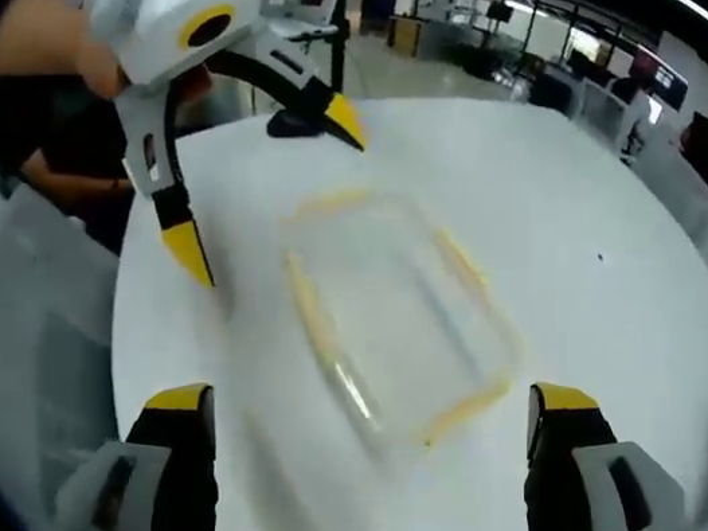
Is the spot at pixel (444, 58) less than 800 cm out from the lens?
Yep
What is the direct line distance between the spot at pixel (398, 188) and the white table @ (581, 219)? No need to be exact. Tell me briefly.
~31 cm
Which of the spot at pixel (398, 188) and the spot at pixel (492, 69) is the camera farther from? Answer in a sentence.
It's the spot at pixel (492, 69).
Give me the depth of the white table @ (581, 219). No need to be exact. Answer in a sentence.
The white table @ (581, 219) sits about 34 cm away.
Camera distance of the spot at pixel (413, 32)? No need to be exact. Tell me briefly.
Roughly 334 cm from the viewpoint.
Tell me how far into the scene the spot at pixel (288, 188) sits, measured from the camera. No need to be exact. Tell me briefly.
About 33 cm.
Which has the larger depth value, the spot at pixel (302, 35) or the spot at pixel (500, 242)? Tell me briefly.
Probably the spot at pixel (302, 35).
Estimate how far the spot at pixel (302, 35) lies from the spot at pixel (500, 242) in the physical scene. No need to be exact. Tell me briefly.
approx 51 cm
